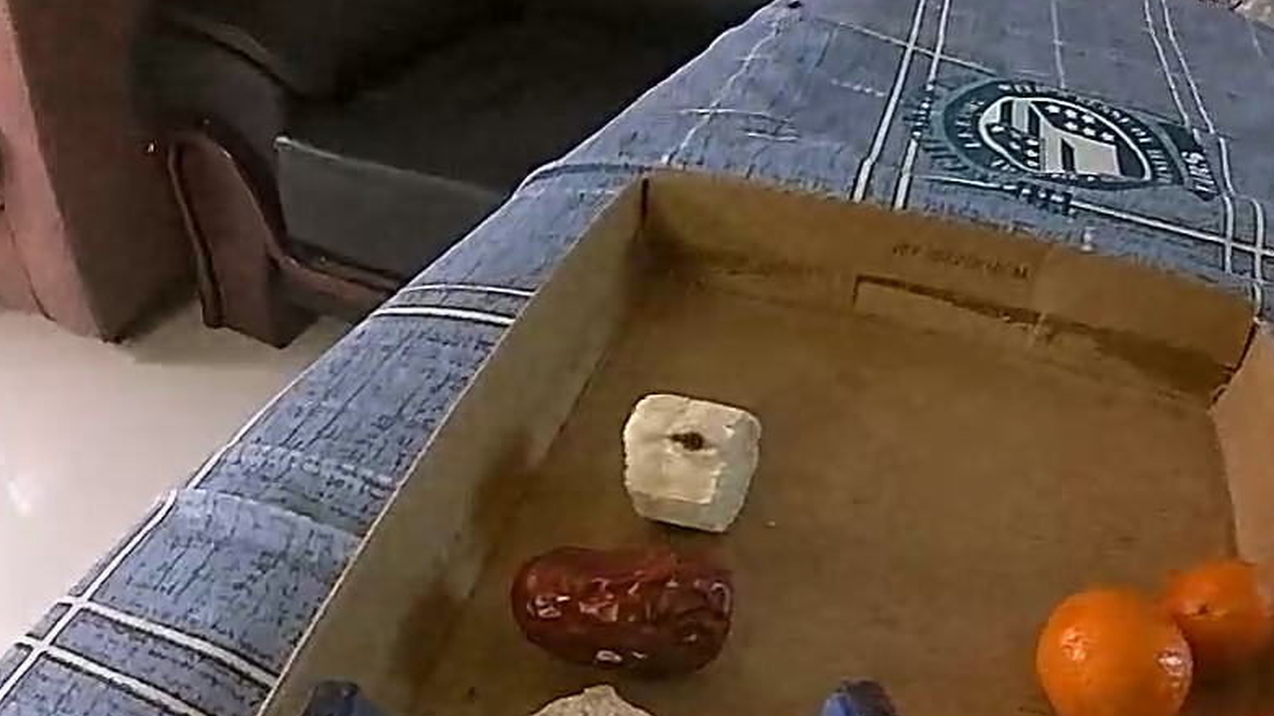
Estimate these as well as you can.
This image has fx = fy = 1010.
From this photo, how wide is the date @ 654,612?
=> approximately 23 millimeters
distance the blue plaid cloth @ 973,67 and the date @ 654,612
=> approximately 391 millimeters
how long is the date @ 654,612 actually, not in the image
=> approximately 43 millimeters
